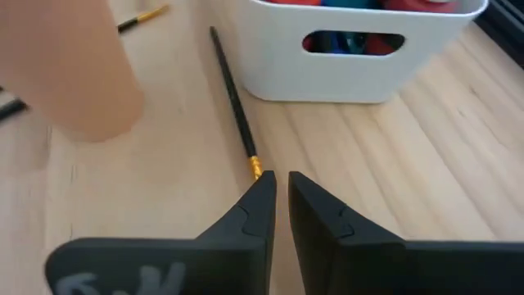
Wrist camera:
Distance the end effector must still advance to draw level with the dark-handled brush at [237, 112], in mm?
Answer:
91 millimetres
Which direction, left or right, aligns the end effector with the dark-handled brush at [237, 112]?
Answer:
Left
